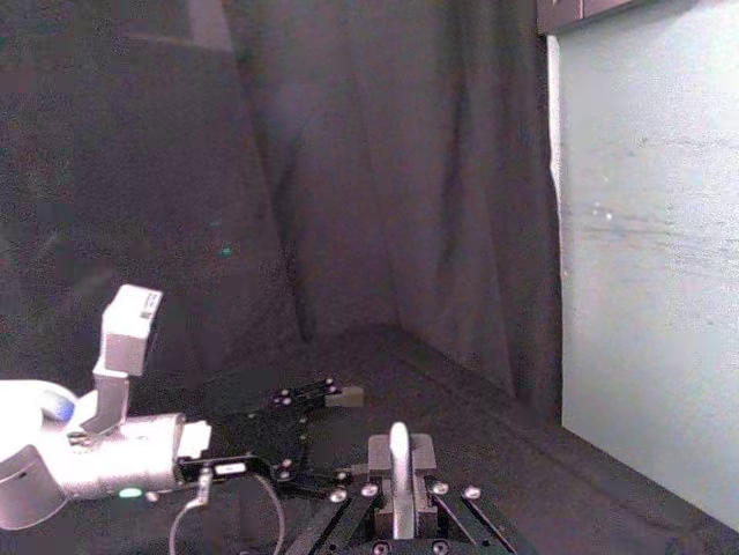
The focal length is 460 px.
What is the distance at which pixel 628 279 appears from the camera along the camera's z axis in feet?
2.339

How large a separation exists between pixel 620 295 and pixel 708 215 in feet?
0.597

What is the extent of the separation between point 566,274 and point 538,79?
338 mm

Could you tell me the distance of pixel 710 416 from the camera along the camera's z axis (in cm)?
64.8

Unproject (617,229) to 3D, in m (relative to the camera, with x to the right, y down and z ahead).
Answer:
(0.391, -0.077, 0.712)

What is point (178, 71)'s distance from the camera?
0.652m

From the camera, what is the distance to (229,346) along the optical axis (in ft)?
2.567

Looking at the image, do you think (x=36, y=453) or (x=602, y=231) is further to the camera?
(x=602, y=231)

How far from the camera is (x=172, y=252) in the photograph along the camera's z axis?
710 millimetres

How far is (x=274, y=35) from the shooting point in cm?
67.9

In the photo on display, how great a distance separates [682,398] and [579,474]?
1.174 feet

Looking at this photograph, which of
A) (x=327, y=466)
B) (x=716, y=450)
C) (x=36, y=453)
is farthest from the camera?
(x=716, y=450)

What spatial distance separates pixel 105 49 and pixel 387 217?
0.483 meters

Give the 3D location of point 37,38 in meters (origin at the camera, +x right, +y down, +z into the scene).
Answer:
(-0.437, -0.316, 0.595)

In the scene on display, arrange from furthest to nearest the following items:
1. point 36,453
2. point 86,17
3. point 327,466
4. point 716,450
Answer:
1. point 716,450
2. point 86,17
3. point 327,466
4. point 36,453

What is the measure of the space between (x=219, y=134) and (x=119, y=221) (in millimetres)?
198

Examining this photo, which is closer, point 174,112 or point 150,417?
point 150,417

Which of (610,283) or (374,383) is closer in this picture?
(374,383)

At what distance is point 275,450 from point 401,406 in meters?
0.271

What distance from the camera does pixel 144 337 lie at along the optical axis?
26.2 centimetres

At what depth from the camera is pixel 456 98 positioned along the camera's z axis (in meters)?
0.749

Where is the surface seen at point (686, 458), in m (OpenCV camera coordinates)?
(0.489, 0.277, 0.694)

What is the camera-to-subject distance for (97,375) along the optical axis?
0.910 feet
